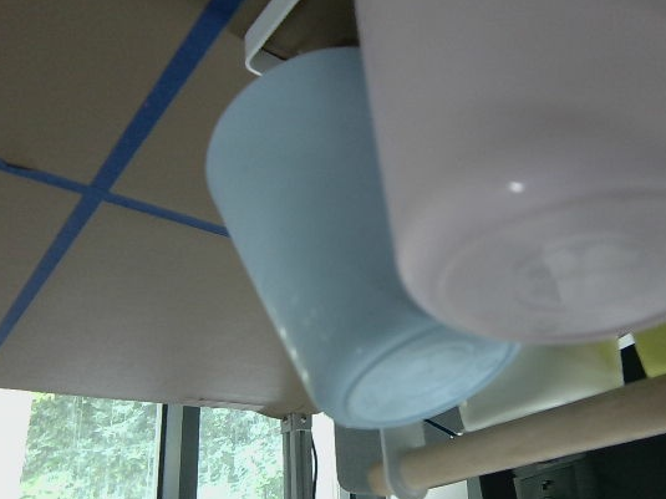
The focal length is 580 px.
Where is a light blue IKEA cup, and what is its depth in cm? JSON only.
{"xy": [293, 174], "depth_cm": 13.7}
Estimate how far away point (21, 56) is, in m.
0.23
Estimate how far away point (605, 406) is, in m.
0.14
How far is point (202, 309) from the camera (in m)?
0.46
